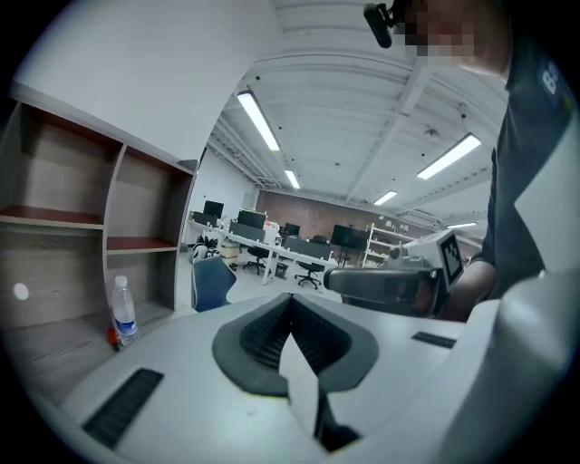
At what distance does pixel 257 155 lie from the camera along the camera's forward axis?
134.94 inches

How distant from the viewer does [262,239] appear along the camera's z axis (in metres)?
2.582

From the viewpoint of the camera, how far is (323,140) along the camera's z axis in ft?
7.563

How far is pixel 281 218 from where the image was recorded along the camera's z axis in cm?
474.9

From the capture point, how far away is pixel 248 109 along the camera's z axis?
1.333 meters

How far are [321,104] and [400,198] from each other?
387.5cm

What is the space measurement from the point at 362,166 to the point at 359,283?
133.08 inches

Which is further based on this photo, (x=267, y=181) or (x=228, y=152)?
(x=267, y=181)

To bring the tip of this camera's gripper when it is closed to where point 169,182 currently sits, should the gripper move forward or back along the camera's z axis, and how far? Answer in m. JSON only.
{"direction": "forward", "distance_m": 0.315}

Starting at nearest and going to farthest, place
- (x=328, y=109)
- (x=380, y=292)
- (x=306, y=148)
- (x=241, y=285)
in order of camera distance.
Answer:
(x=380, y=292) → (x=328, y=109) → (x=241, y=285) → (x=306, y=148)

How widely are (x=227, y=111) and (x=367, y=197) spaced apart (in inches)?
172.36

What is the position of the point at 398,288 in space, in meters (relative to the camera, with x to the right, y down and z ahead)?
(0.115, 0.064, 0.115)

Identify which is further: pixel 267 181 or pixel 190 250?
pixel 267 181

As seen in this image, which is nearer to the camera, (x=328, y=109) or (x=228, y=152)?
(x=328, y=109)

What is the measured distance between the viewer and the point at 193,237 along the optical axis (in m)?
3.330

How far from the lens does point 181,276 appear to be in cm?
192.7

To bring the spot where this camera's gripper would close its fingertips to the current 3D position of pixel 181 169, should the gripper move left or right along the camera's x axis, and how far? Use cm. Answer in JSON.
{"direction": "left", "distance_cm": 37.2}

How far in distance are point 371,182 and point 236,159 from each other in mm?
3913

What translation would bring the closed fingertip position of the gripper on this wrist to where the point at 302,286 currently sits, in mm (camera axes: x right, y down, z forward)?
(274, 1254, 2780)

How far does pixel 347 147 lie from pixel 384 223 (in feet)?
10.368

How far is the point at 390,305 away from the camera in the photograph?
0.121m

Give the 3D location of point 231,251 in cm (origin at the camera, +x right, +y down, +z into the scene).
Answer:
(-130.0, 51.8, 289.0)

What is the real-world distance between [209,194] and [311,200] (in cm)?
324.7

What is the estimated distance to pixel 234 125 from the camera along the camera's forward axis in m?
2.249

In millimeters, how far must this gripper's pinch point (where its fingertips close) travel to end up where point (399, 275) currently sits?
110

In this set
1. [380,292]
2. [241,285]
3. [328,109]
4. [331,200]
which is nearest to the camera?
[380,292]

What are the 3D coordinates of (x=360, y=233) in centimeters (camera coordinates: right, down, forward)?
(243.1, 17.1, 437.9)
